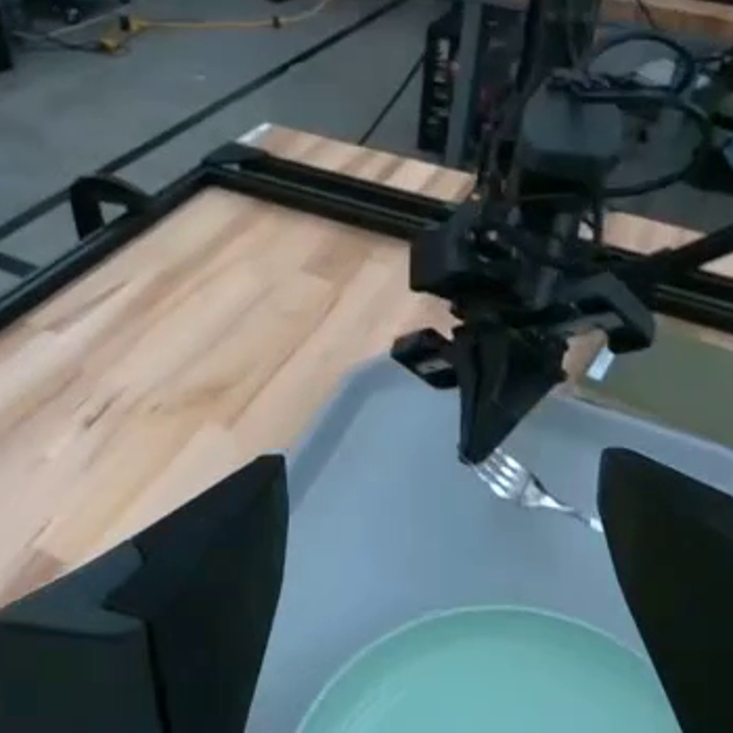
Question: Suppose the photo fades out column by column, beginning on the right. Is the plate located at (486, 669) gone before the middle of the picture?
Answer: yes

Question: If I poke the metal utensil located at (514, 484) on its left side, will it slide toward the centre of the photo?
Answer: no

